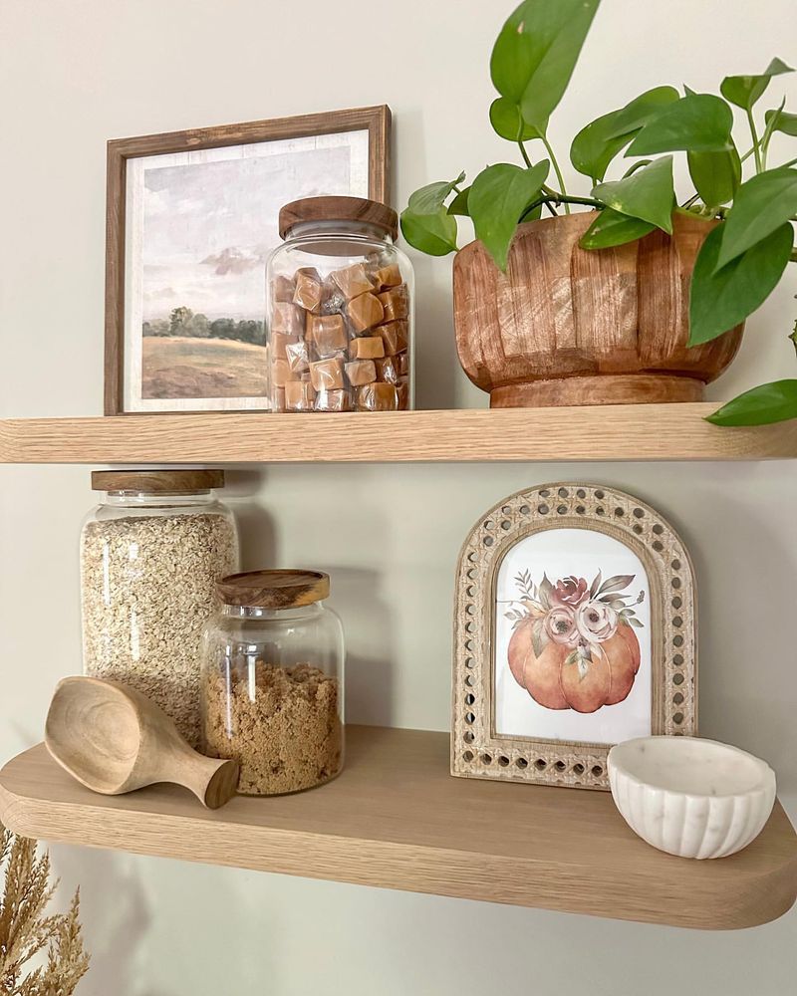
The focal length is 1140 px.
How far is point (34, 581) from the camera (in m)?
1.136
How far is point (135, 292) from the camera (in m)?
1.078
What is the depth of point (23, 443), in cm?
89.2
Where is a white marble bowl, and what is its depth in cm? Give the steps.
Pixel: (691, 795)
Endpoints: (610, 775), (769, 813)
Apparent span = √((769 − 610)² + (813 − 775)²) = 163 px
Real span ≈ 11.5 cm
Depth = focal length × real span ÷ apparent span = 1140 × 11.5 ÷ 163 = 80.4 cm
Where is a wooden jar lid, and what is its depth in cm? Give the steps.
Pixel: (156, 481)
Endpoints: (92, 481), (223, 480)
Apparent span = √((223 − 92)² + (481 − 480)²) = 131 px
Real span ≈ 10.9 cm
Depth = focal length × real span ÷ apparent span = 1140 × 10.9 ÷ 131 = 94.9 cm
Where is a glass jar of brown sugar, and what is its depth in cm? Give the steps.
Pixel: (274, 680)
Endpoints: (270, 571), (278, 794)
Apparent span = √((278 − 270)² + (794 − 571)²) = 223 px
Real span ≈ 17.7 cm
Depth = focal length × real span ÷ apparent span = 1140 × 17.7 ÷ 223 = 90.5 cm
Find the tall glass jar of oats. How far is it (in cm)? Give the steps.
Pixel: (154, 582)
Endpoints: (158, 470), (186, 739)
Apparent span = √((186 − 158)² + (739 − 470)²) = 270 px
Real span ≈ 22.5 cm
Depth = focal length × real span ÷ apparent span = 1140 × 22.5 ÷ 270 = 95.0 cm
